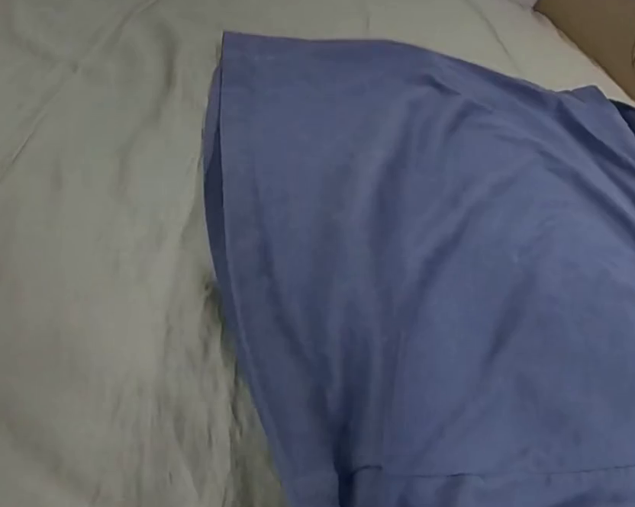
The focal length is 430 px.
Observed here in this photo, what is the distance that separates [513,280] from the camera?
257 millimetres

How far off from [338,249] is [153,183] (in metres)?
0.127

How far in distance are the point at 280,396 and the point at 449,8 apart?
768 millimetres

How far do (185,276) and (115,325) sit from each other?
46 millimetres

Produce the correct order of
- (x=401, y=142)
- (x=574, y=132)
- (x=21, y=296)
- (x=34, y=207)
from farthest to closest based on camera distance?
(x=574, y=132) → (x=401, y=142) → (x=34, y=207) → (x=21, y=296)

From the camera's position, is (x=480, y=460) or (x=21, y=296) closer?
(x=480, y=460)

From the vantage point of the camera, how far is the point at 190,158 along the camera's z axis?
0.948 feet

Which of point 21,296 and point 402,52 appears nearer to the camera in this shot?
point 21,296

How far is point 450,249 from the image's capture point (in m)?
0.260

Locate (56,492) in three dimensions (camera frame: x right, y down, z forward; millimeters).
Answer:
(-115, 95, 145)

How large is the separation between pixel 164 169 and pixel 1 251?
0.116m

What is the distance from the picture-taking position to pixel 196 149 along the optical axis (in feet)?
0.972

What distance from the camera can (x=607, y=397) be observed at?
214mm

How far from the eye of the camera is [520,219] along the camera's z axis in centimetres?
29.3

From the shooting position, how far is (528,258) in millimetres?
271

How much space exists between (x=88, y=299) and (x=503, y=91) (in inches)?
16.98

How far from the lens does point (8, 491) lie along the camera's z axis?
0.140m

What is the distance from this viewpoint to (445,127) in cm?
34.4

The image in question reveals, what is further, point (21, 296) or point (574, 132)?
point (574, 132)

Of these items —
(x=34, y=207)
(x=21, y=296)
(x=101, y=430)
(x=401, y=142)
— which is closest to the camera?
(x=101, y=430)

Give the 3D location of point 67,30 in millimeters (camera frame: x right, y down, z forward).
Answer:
(-285, -277, 424)

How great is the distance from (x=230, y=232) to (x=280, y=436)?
0.117 meters

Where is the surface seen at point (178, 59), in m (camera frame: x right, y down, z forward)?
(-0.130, -0.190, 0.384)
